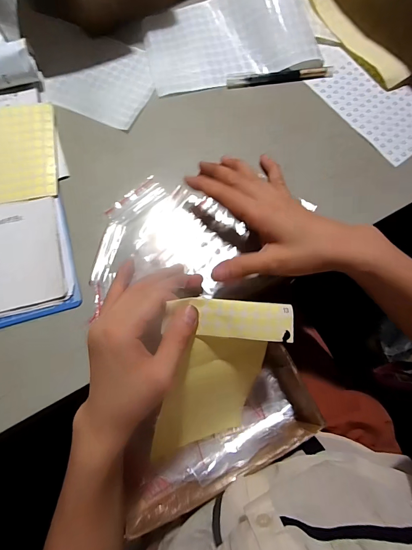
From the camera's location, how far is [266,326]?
0.302 m

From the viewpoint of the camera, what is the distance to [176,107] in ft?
1.323

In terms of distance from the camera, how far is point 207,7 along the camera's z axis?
418mm

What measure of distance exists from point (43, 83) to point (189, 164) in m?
0.205

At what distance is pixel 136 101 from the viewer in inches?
15.71

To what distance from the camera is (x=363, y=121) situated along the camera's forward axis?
396 mm

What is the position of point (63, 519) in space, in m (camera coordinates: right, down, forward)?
(-0.123, 0.211, 0.279)

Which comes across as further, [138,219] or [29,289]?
[138,219]

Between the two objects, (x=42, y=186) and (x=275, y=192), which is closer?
(x=275, y=192)

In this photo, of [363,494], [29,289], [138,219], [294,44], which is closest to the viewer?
[363,494]

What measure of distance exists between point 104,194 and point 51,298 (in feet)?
0.442

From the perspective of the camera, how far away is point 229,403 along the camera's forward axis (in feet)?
1.294

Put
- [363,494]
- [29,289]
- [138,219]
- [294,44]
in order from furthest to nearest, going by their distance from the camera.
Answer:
[294,44] > [138,219] > [29,289] > [363,494]

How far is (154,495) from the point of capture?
1.304ft

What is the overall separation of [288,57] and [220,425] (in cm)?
46.9

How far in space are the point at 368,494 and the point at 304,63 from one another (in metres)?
0.470

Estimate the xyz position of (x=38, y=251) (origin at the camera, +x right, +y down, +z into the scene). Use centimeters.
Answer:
(-17.2, -2.4, 33.1)

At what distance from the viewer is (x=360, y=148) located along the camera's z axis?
396 millimetres

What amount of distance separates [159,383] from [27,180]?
265 mm

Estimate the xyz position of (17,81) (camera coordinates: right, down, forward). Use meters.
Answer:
(-0.220, -0.226, 0.376)

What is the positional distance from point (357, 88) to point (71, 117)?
36.1cm

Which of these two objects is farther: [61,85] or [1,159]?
[61,85]

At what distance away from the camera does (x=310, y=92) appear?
0.407 meters
